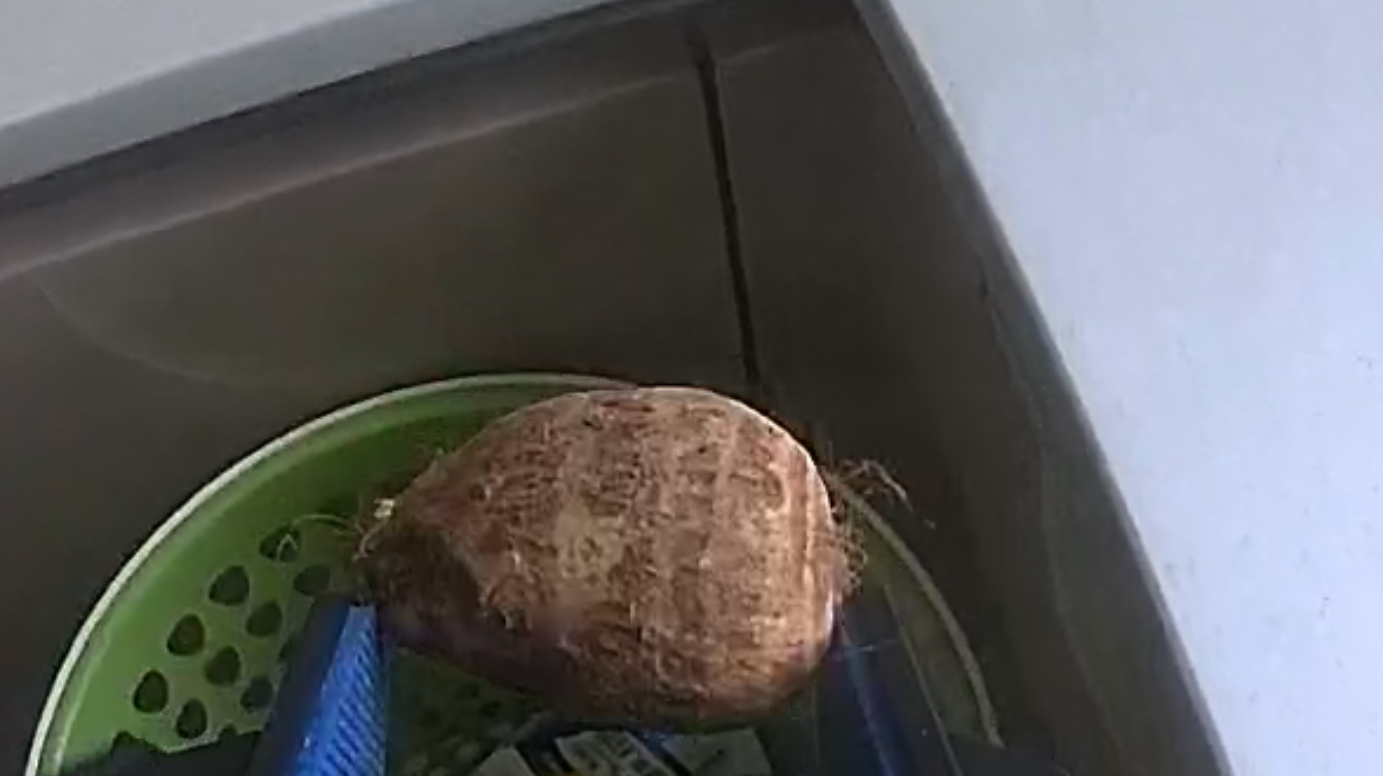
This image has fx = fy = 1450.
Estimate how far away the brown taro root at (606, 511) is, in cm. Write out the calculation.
Real span: about 2.7 cm
Opposite edges: (595, 720), (613, 384)
Span in the image = sqrt((613 - 595)^2 + (720 - 384)^2) = 336 px
Depth = focal length * real span / span in the image = 1450 * 2.7 / 336 = 11.7 cm
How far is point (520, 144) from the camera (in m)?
0.352
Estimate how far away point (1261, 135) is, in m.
0.241
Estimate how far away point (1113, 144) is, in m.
0.246
